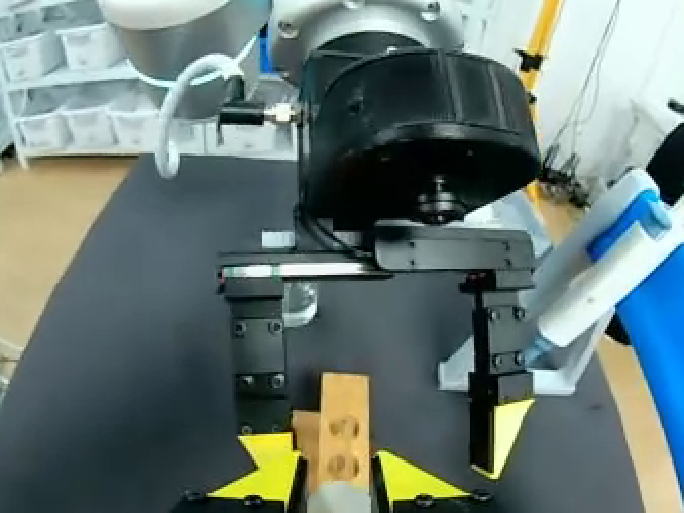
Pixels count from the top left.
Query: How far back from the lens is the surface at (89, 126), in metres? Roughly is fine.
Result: 1.78
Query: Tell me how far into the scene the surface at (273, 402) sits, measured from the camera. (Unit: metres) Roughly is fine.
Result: 0.15
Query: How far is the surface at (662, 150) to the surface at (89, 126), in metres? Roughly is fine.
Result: 2.47
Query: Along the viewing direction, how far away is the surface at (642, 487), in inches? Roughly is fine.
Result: 42
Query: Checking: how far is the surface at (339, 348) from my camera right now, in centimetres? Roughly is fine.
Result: 44
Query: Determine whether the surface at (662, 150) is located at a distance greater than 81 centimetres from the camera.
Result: yes
